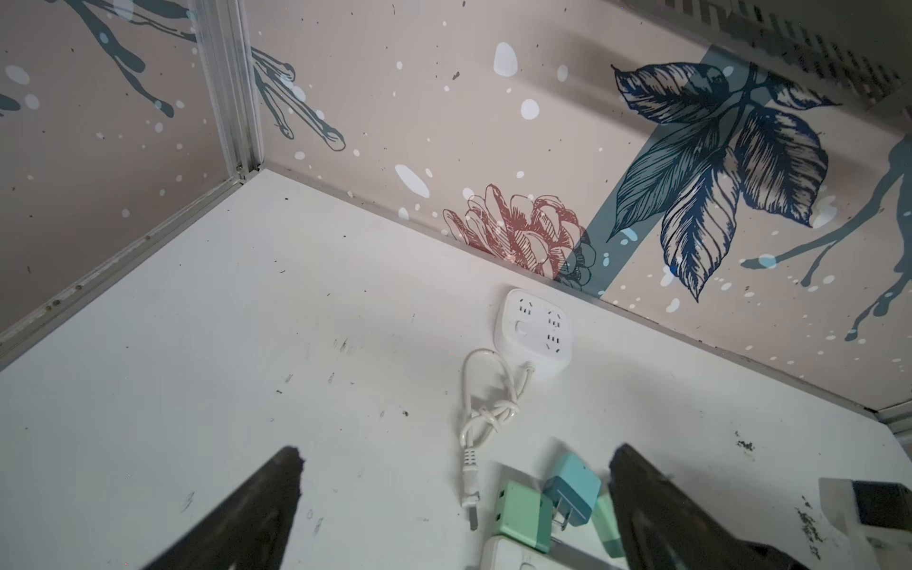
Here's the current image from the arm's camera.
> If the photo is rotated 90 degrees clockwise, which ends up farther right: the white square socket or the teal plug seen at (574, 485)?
The white square socket
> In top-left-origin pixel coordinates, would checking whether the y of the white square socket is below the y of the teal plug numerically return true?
Yes
